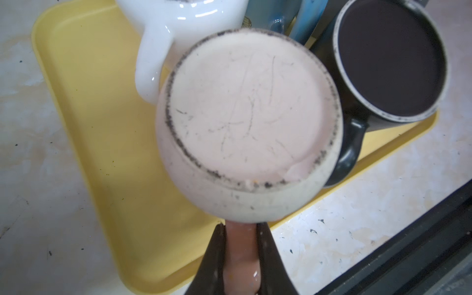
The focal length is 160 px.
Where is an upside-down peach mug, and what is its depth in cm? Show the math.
Pixel: (250, 111)
Edge pixels: (172, 71), (326, 181)
Size in the image = sqrt((326 - 172)^2 + (181 - 71)^2) = 189 px
True size ≈ 7.5 cm
Distance = focal length * true size / size in the image = 160 * 7.5 / 189 = 6.3 cm
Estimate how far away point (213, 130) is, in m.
0.064
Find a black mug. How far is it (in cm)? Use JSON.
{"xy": [388, 58], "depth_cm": 10.1}
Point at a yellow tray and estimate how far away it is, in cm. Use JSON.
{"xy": [89, 102], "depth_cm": 16.1}
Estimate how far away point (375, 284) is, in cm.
17.9
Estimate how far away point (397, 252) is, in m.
0.187
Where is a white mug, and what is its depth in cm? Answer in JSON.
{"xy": [178, 15], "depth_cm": 9.5}
